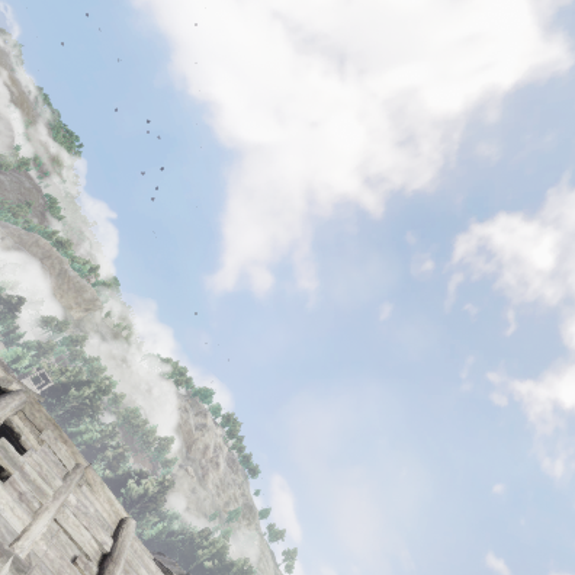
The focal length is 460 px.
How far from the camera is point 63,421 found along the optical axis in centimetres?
8089

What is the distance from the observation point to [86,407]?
272ft

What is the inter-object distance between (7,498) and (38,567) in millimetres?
1566

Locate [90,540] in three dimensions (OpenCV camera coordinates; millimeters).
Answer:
(-4738, 6324, 11609)

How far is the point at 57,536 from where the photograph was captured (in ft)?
35.5

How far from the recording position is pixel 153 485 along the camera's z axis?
71301mm

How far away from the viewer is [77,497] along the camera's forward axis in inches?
491

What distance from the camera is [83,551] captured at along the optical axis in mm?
11179

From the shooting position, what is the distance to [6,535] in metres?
9.54

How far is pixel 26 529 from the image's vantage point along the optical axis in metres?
10.1

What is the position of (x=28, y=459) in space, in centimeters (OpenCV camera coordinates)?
(-607, 423, 1173)

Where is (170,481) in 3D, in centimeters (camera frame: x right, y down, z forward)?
(-1760, 3067, 7256)

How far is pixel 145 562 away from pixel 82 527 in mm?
2730

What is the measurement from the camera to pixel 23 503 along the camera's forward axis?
10634 mm
